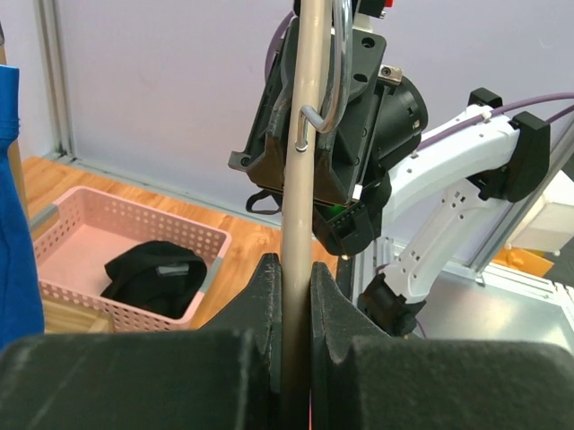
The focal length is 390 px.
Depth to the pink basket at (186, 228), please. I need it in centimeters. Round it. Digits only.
70
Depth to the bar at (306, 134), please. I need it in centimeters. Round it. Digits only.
14
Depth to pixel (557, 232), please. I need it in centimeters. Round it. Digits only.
185
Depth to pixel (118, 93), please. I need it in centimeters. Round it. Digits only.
85
